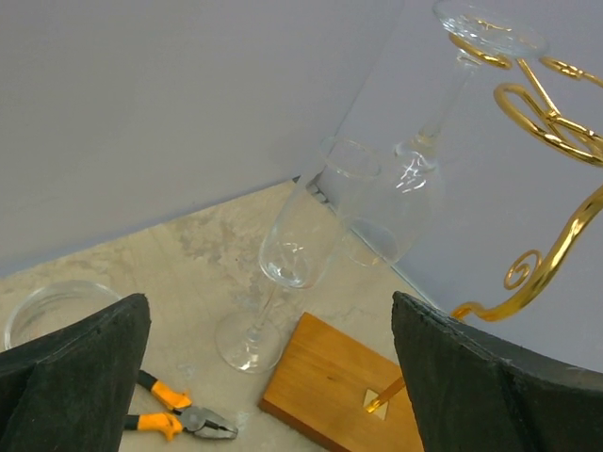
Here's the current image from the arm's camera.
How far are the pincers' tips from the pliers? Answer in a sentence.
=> The separation between the fingertips and the pliers measures 25.4 centimeters.
